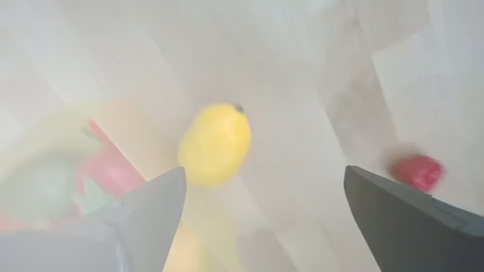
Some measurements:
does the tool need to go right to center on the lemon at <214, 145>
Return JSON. {"estimate": false}
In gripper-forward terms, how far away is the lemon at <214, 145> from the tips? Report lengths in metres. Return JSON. {"estimate_m": 0.062}
